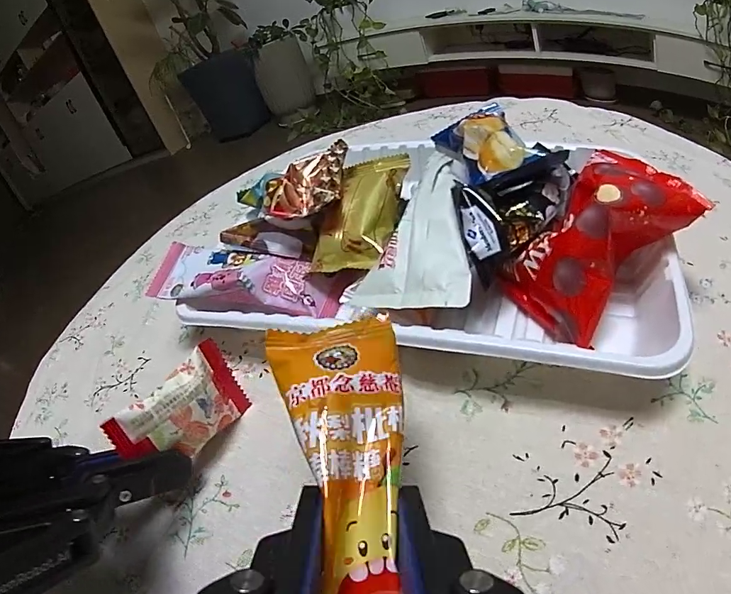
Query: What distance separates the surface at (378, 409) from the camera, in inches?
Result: The depth is 5 inches.
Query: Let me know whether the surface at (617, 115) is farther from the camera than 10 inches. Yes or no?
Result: Yes
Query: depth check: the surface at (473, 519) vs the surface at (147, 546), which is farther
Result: The surface at (147, 546) is the more distant one.
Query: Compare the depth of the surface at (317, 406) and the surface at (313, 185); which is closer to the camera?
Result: The surface at (317, 406) is in front.
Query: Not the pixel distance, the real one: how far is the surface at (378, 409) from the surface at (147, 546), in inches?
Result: approx 6 inches
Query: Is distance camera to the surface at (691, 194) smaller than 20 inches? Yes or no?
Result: Yes
